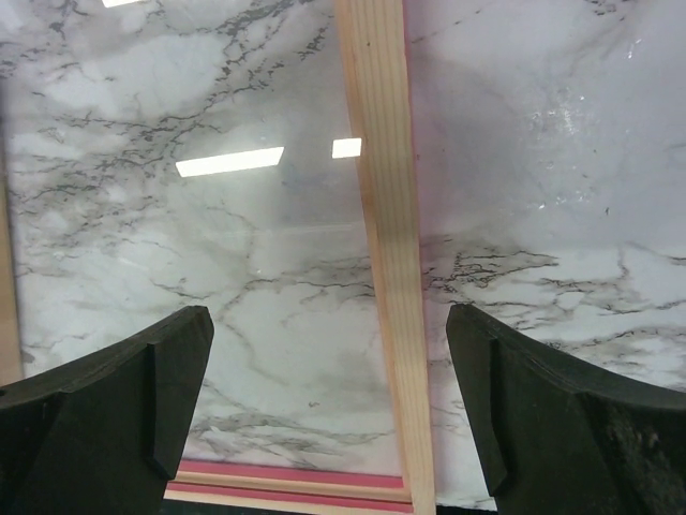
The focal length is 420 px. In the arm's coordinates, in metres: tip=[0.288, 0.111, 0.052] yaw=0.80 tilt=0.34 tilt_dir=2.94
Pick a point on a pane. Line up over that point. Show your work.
Pane: at (124, 91)
Spot straight below the gripper: (348, 257)
Error right in the picture ~ -0.083 m
Error up in the picture ~ 0.066 m
Picture right, in the arm's axes = (cos(yaw), sin(yaw)) = (cos(0.80), sin(0.80)) = (0.697, 0.717)
Picture up, in the arm's axes = (-sin(yaw), cos(yaw)) = (-0.717, 0.697)
Move = error right * picture right + error up * picture up = -0.083 * (0.697, 0.717) + 0.066 * (-0.717, 0.697) = (-0.105, -0.014) m
Goal = tip + move = (0.288, 0.111) + (-0.105, -0.014) = (0.183, 0.097) m
Length of the move = sqrt((-0.105)**2 + (-0.014)**2) = 0.106 m
Lined up before moving (within 0.02 m)? 0.106 >= 0.02, so no
